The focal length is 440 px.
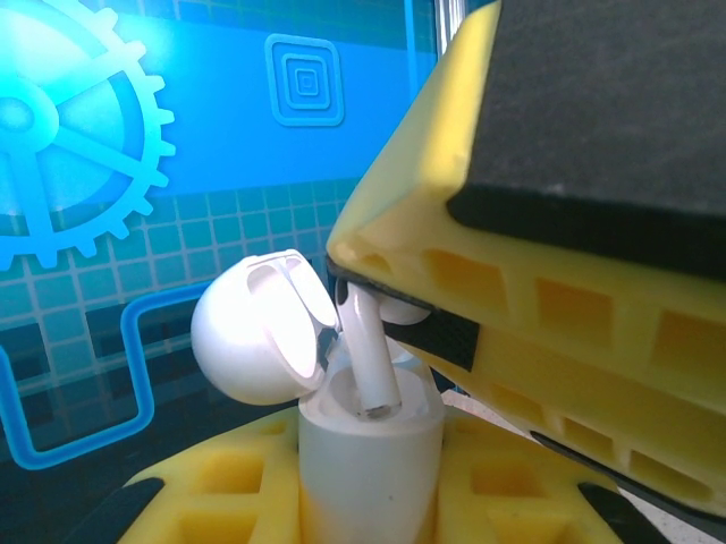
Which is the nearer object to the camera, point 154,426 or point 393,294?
point 393,294

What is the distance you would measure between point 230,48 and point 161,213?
21.9cm

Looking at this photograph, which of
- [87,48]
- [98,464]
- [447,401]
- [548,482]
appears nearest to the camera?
[548,482]

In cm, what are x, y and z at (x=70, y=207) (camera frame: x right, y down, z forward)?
(-29.7, -6.5, 44.5)

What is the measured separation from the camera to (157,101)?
0.486 m

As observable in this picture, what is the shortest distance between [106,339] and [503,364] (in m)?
0.508

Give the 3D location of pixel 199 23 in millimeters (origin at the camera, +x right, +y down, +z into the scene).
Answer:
(-190, -287, 506)

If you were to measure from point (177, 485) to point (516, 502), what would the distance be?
46mm

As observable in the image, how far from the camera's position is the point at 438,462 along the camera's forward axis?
0.204 feet

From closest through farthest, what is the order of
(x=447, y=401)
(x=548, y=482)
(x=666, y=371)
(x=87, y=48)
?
(x=666, y=371) → (x=548, y=482) → (x=87, y=48) → (x=447, y=401)

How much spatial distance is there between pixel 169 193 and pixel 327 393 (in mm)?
499

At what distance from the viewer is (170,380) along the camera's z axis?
520 mm

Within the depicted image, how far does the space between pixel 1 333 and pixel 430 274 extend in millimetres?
513

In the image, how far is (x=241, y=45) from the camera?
1.769 feet

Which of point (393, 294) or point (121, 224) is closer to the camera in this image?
point (393, 294)

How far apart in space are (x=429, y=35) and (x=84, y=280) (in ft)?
2.063

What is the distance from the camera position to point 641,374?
4.2 centimetres

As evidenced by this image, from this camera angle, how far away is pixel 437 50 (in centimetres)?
72.7

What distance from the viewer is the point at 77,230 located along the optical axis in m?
0.450

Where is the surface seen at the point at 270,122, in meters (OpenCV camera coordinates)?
(-0.120, -0.193, 0.572)

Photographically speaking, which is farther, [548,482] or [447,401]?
[447,401]

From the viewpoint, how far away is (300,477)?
2.49 inches

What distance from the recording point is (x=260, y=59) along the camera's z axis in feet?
1.824
